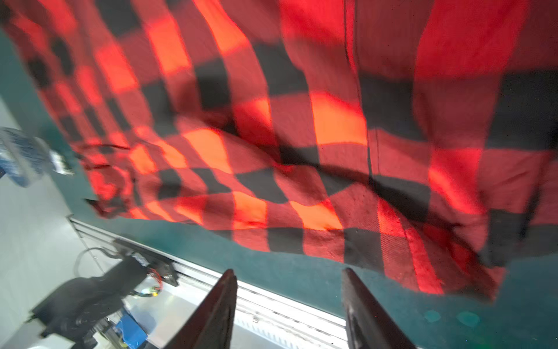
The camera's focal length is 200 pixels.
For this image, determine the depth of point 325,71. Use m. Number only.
0.139
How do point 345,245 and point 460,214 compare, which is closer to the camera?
point 460,214
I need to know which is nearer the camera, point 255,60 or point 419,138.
point 419,138
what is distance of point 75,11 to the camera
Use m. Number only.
0.215
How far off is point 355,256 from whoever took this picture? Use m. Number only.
0.186
